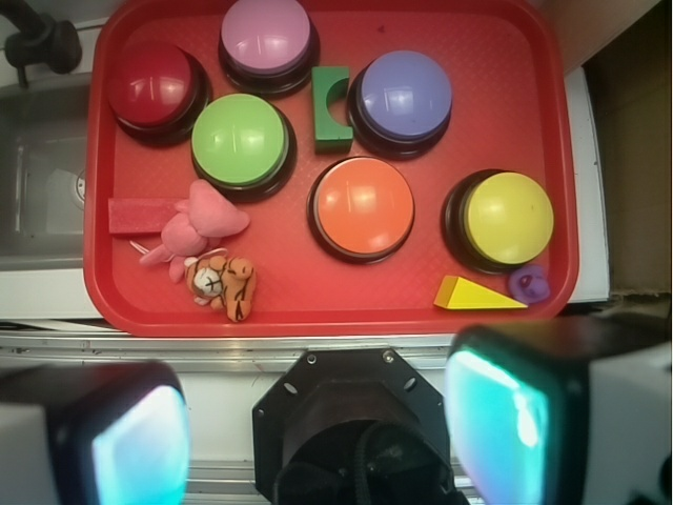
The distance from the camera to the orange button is 25 cm.
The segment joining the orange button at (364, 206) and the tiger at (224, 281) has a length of 12 cm.
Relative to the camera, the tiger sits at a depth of 26 cm.
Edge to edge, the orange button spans 8 cm.
